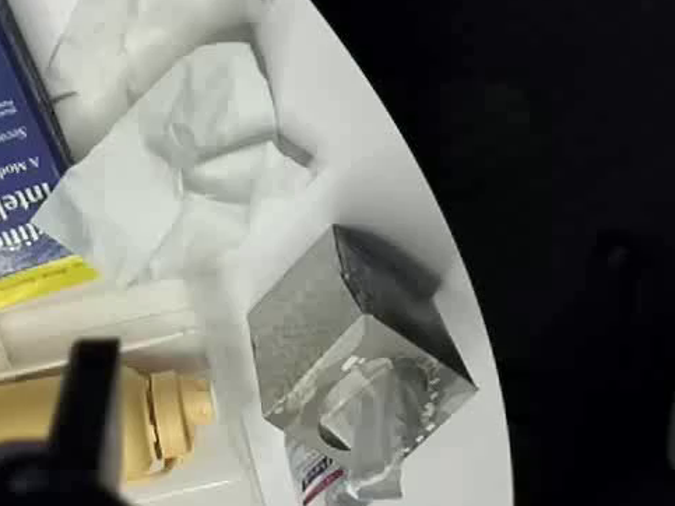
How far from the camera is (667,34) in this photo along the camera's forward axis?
5.935ft

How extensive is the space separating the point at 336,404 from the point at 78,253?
0.220 metres

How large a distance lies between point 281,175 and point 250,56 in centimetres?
9.9

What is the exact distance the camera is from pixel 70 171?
0.715 m

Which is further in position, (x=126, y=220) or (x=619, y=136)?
(x=619, y=136)

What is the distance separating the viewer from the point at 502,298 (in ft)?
6.659

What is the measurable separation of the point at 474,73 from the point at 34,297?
1175 mm

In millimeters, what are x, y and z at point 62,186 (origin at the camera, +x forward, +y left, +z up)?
(717, 198, 48)

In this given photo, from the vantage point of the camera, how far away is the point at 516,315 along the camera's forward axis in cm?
205.3

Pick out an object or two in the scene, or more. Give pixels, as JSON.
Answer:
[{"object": "clear container", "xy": [236, 453]}]

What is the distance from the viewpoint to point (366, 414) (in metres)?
0.747

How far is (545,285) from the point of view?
202.9 cm

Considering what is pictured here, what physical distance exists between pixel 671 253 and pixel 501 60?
53.4 centimetres

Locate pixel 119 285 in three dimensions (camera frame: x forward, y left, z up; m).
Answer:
(0.785, 0.170, -0.026)

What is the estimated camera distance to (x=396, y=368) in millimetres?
742

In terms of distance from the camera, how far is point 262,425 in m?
0.891

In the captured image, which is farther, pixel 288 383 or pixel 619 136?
pixel 619 136

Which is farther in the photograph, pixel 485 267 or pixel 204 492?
pixel 485 267
